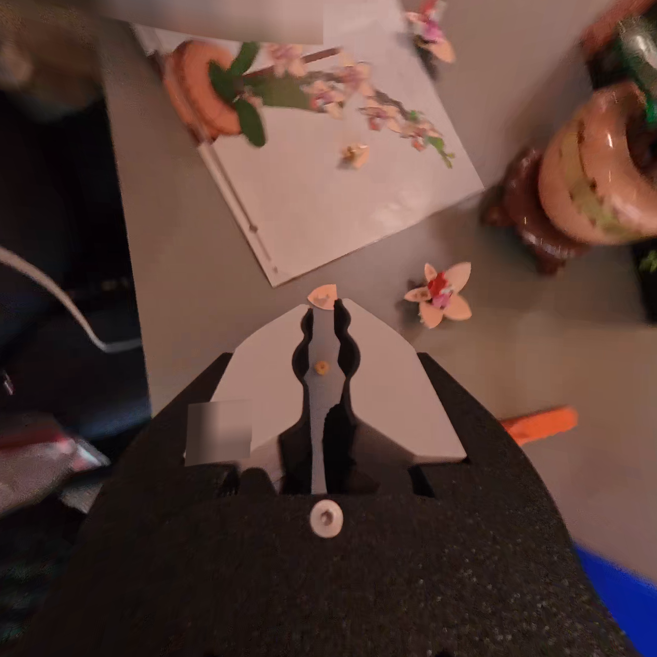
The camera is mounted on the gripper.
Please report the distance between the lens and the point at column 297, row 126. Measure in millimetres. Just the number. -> 179
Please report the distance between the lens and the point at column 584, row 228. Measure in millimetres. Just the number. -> 159
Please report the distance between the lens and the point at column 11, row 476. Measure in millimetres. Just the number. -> 201
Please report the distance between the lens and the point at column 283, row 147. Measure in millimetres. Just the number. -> 176
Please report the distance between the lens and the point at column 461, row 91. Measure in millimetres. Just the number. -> 211
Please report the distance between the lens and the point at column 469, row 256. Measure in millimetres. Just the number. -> 199
